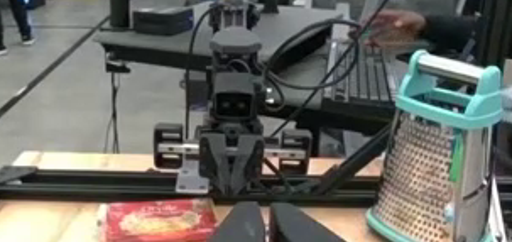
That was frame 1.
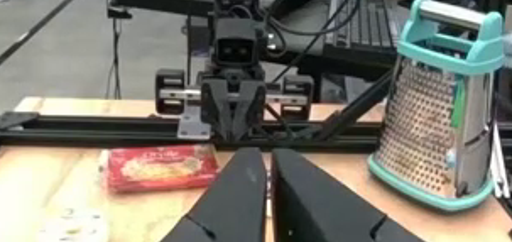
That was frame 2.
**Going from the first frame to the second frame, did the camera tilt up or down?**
down

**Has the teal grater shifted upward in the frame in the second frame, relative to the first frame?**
yes

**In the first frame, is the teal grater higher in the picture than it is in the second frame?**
no

